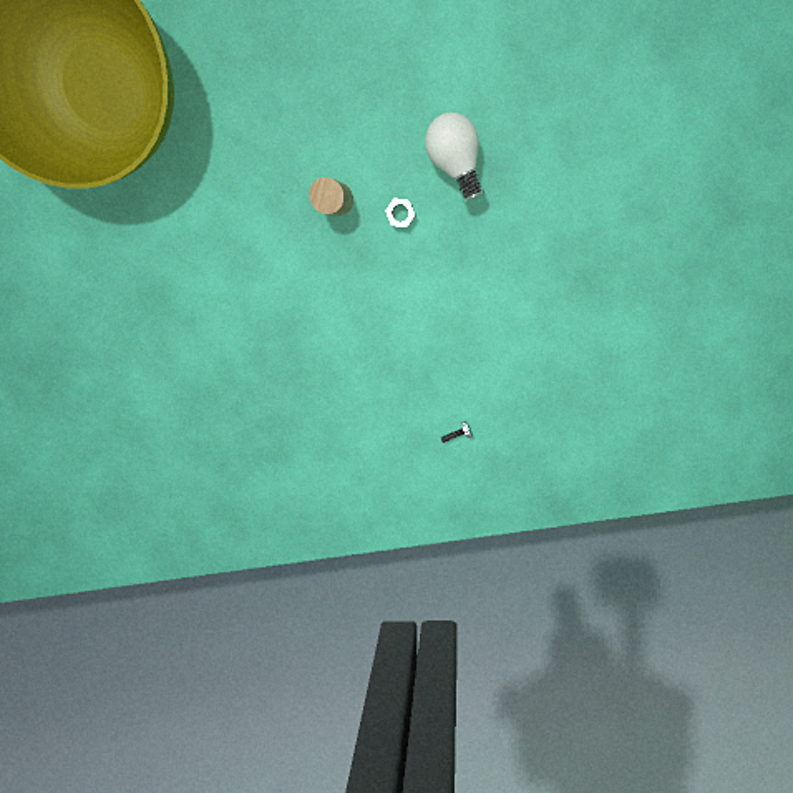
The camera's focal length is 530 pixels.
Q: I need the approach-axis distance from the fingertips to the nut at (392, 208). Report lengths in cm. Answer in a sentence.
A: The axial distance from the jaws to the nut at (392, 208) is 31.8 centimetres.
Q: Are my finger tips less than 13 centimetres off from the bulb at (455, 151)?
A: no
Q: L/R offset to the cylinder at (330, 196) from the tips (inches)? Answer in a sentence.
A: Measured sideways from the fingers, the position of the cylinder at (330, 196) is 3.2 inches to the left.
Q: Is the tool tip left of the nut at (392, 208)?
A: no
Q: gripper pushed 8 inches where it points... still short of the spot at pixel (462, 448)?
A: yes
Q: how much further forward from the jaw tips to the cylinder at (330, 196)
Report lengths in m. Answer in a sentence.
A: In the gripper's forward direction, the gap from the tips to the cylinder at (330, 196) measures 0.296 metres.
